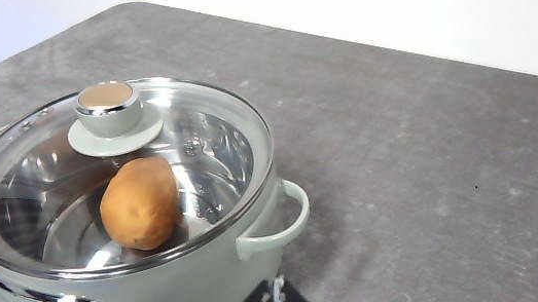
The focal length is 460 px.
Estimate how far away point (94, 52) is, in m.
0.831
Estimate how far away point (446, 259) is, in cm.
45.3
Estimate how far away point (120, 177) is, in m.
0.399
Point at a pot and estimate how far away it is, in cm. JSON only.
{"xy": [82, 298], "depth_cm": 30.2}
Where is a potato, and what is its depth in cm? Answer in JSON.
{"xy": [139, 208], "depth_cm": 38.4}
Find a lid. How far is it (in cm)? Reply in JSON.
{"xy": [34, 190], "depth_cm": 39.7}
